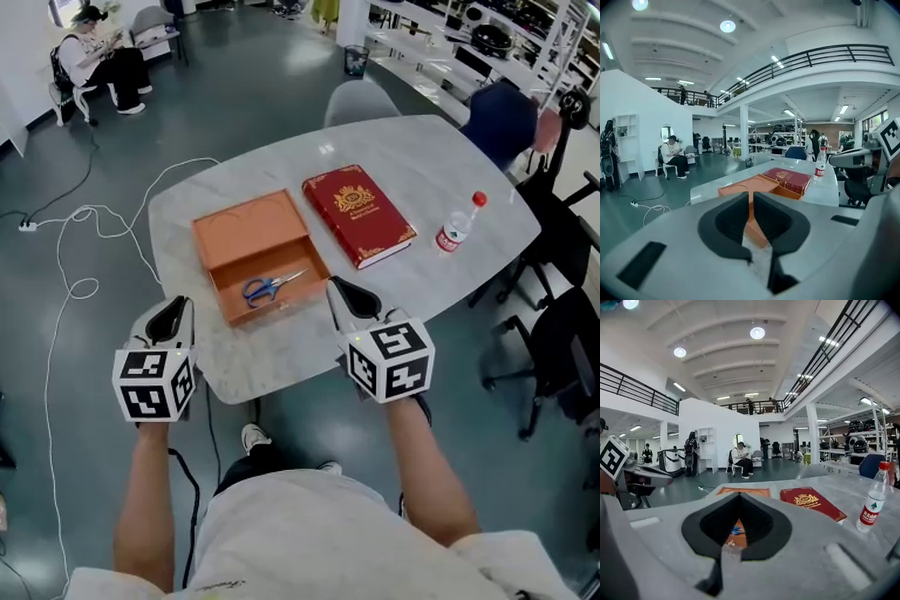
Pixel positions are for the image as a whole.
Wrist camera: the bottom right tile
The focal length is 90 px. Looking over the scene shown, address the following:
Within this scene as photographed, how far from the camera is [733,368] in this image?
4.174 m

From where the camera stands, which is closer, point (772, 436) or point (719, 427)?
point (719, 427)

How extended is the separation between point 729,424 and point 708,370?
157.01 inches

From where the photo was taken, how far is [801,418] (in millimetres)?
4795

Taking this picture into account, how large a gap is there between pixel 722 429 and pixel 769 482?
3299 mm

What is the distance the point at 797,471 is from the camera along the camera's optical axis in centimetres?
296.2

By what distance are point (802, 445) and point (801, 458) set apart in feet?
3.189

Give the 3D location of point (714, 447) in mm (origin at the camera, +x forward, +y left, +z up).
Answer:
(3500, 1445, 108)

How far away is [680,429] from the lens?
346.6 centimetres

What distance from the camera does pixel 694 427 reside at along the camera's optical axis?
3.456 metres

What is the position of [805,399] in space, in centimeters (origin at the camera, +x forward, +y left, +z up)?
(280.0, -204.3, 181.1)

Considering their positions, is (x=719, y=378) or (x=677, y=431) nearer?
(x=677, y=431)

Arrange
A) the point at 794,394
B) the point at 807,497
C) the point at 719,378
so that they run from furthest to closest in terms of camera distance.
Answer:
the point at 719,378
the point at 794,394
the point at 807,497

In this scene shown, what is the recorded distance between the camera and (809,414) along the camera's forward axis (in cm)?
278.5

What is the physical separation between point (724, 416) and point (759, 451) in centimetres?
202.2

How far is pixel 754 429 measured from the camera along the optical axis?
3.613 meters

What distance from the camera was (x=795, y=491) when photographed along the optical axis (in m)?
0.424
